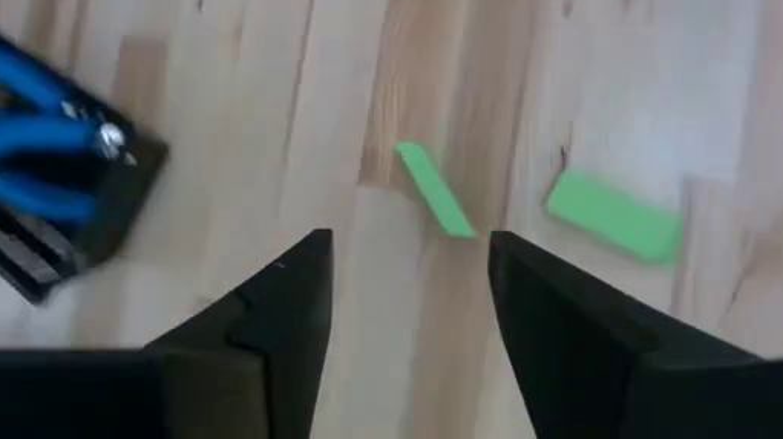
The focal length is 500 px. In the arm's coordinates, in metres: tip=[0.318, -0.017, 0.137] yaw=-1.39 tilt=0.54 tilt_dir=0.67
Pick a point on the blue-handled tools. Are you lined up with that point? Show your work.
Blue-handled tools: at (34, 133)
Where the gripper would land: (464, 232)
Gap right in the picture ≈ -0.232 m
Gap up in the picture ≈ 0.053 m
Picture right, in the arm's axes = (cos(yaw), sin(yaw)) = (cos(-1.39), sin(-1.39)) = (0.180, -0.984)
Picture up, in the arm's axes = (-sin(yaw), cos(yaw)) = (0.984, 0.180)
Move = gap right × picture right + gap up × picture up = -0.232 × (0.180, -0.984) + 0.053 × (0.984, 0.180) = (0.010, 0.238) m
New position = tip + move = (0.318, -0.017) + (0.010, 0.238) = (0.328, 0.221) m
Distance to move = √(0.010² + 0.238²) = 0.238 m
Lined up (within 0.02 m)? 0.238 ≥ 0.02, so no
